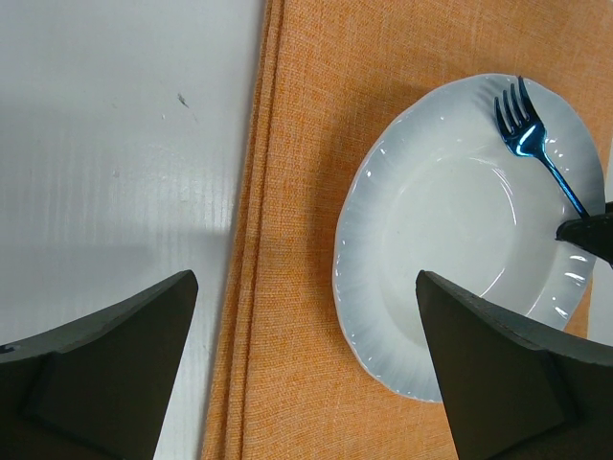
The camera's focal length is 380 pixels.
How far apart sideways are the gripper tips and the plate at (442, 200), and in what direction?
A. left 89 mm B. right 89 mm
B.
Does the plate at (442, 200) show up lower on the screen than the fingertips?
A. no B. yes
A.
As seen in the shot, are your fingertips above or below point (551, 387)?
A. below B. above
B.
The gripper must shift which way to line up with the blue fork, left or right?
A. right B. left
A.
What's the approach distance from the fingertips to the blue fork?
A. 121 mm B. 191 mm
A.
